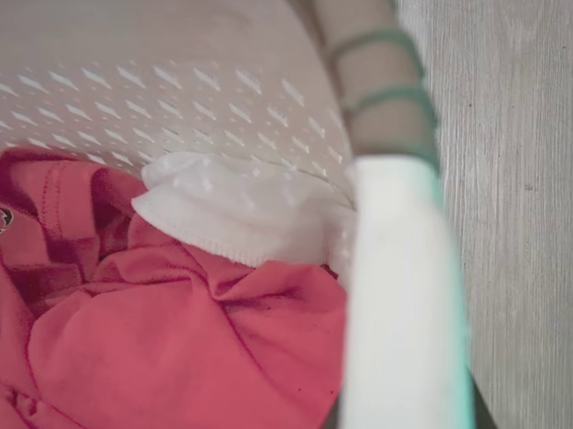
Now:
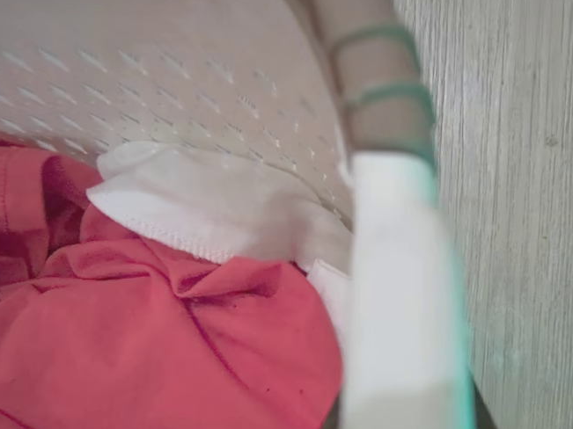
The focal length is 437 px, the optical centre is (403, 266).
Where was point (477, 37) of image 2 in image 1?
[483, 130]
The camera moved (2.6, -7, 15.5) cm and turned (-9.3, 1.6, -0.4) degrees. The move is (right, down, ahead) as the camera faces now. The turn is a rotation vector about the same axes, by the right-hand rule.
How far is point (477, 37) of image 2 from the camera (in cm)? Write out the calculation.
In image 1: (483, 130)
Lens distortion: small
Without the rotation = (483, 130) rotated by (9.3, -1.6, 0.4) degrees = (477, 49)
Parallax in y = 49 - 37 = 12 px
Pixels from centre = 49 - 266 = -217 px
Depth = (focal length * move down - pixels from centre * move ahead) / parallax = (437 * (-7) - (-217) * 15.5) / 12 = (-3059 - (-3363.5)) / 12 = 304.5 / 12 = 25.4 cm
